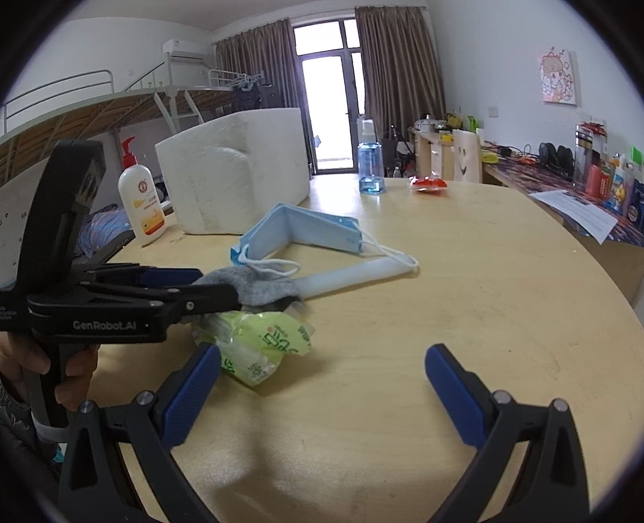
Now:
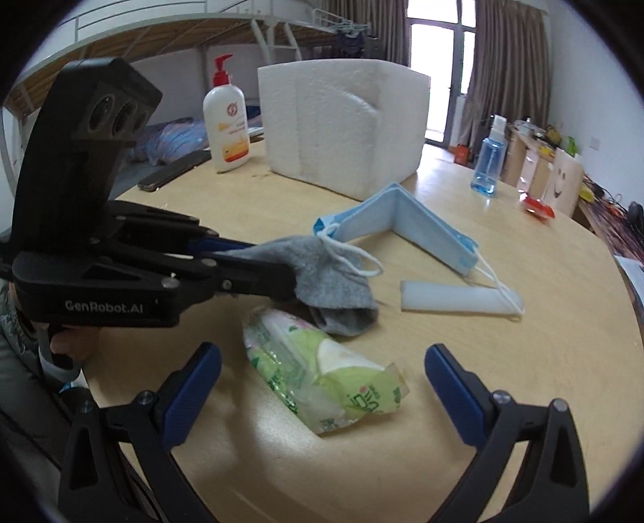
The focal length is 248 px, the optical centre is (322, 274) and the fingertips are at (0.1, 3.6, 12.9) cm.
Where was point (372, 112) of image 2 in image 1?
[243, 157]
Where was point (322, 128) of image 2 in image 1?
[210, 183]
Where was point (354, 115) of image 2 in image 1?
[230, 164]
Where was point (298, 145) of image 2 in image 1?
[197, 204]
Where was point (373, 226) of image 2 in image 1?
[275, 243]
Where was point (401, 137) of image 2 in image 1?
[278, 171]
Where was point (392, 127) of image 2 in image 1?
[265, 164]
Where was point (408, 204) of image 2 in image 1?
[295, 215]
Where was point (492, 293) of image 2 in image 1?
[384, 261]
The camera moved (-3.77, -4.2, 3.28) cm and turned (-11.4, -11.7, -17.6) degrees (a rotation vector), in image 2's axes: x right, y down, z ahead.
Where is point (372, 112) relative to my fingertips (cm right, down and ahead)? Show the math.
Match in image 1: (243, 157)
Lens distortion: too large to triangulate
Depth ≈ 19.2 cm
Right of the camera ≈ 4.7 cm
Down from the camera ≈ -15.1 cm
Offset = (right, down, depth) - fingertips = (4.7, -15.1, 19.2) - (0.1, 3.6, 12.9) = (4.6, -18.7, 6.3) cm
Between the fingers? no
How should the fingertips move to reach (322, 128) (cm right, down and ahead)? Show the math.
Match in image 1: (210, 183)
Lens distortion: too large to triangulate
Depth ≈ 23.5 cm
Right of the camera ≈ 0.0 cm
Down from the camera ≈ -15.9 cm
Offset = (right, down, depth) - fingertips = (0.0, -15.9, 23.5) - (0.1, 3.6, 12.9) = (-0.1, -19.5, 10.6) cm
Between the fingers? no
